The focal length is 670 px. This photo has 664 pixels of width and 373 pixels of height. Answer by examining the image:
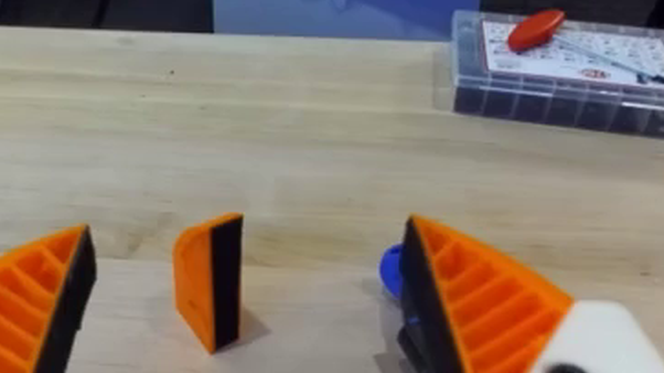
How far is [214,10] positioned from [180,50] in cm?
93.0

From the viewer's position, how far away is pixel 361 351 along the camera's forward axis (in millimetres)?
359

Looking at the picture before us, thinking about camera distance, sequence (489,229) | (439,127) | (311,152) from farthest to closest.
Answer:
(439,127) > (311,152) > (489,229)

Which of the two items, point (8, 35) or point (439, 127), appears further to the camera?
point (8, 35)

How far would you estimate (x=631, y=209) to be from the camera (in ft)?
1.581

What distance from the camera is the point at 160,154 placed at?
1.578 feet

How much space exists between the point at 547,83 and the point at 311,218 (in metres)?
0.226

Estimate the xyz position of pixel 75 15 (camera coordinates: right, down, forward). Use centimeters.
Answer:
(-59.8, -40.2, 150.4)

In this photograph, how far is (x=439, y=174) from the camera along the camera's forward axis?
0.492m

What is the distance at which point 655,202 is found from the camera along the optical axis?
0.490 meters

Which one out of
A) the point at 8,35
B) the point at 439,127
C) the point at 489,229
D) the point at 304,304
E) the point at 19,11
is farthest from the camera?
the point at 19,11

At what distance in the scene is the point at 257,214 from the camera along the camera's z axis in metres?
0.438

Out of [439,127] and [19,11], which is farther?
[19,11]

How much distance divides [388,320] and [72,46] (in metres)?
0.409

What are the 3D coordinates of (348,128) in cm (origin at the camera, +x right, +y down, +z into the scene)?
(1.2, -4.5, 53.0)

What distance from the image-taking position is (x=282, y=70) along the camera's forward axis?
594mm

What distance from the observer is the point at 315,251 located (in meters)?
0.417

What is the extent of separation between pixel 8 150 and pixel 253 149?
18.1cm

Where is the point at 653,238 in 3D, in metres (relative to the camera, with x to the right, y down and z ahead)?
(0.203, 0.034, 0.459)

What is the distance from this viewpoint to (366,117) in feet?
1.786

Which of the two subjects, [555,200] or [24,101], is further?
[24,101]

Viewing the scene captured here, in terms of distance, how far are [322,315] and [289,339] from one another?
2.6cm

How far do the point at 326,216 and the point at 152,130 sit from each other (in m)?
0.160
